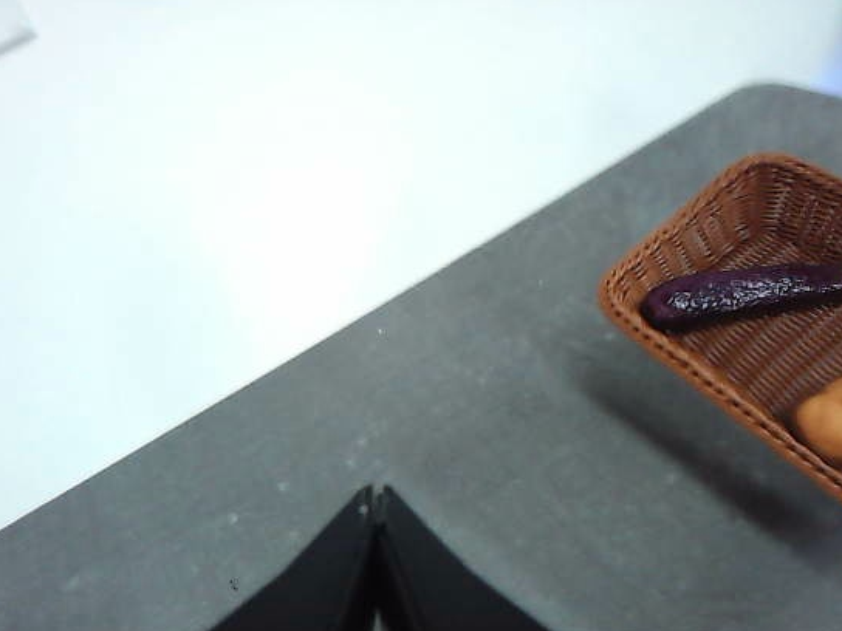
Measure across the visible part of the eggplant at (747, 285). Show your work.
Real span ~ 3.8 cm
Opposite edges: (744, 269), (753, 314)
Span in pixels = sqrt((753 - 744)**2 + (314 - 269)**2) = 46 px
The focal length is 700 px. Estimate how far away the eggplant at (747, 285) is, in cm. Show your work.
Distance from the camera = focal length * real span / span in pixels = 700 * 3.8 / 46 = 57.8 cm
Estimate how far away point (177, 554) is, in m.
0.77
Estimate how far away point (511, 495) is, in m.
0.69
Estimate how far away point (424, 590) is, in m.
0.09
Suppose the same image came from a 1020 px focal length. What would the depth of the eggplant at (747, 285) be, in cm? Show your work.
Distance from the camera = focal length * real span / span in pixels = 1020 * 3.8 / 46 = 84.3 cm
